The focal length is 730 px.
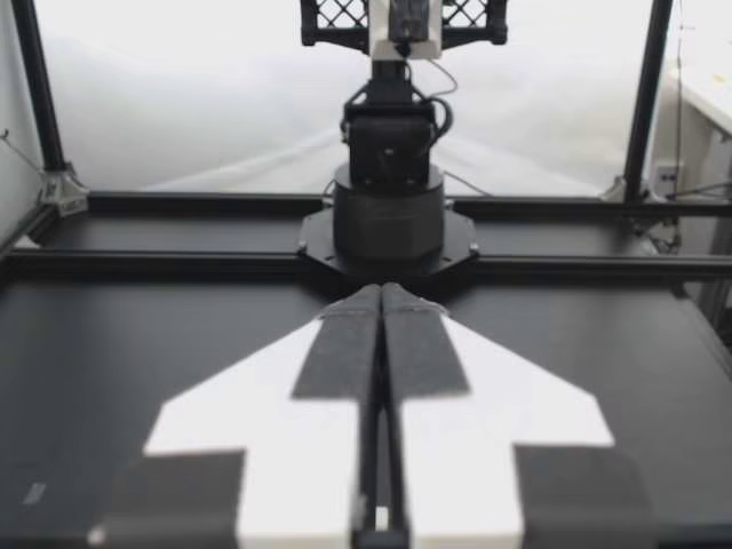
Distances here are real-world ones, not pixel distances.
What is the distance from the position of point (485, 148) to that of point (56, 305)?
56.3cm

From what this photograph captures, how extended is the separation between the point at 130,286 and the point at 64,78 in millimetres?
370

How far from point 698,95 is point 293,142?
84.9 centimetres

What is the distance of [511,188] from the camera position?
100.4 centimetres

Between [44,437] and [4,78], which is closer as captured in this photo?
[44,437]

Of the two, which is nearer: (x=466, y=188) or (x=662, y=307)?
(x=662, y=307)

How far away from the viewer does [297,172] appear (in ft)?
3.356

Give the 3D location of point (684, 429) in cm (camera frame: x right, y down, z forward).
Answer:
(23.0, 12.4, 56.7)

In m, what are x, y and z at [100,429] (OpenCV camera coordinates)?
(-0.225, 0.124, 0.568)

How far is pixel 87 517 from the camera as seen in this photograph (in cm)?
48.8

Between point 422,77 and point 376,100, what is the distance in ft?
0.973

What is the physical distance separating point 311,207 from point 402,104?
0.974ft

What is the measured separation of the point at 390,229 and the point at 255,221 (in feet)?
0.776

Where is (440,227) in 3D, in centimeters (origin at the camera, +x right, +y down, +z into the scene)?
(5.6, -4.7, 78.0)

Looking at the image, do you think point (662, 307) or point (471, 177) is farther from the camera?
point (471, 177)

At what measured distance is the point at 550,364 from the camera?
25.31 inches

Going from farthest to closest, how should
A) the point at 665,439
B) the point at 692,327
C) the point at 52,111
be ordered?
the point at 52,111
the point at 692,327
the point at 665,439

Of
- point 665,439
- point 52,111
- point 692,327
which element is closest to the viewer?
point 665,439

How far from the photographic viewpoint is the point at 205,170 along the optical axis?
102.5 cm

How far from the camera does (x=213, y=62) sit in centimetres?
95.2

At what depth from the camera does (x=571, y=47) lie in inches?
35.94

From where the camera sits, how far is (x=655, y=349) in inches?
26.13

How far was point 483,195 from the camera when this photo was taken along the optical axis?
988 mm
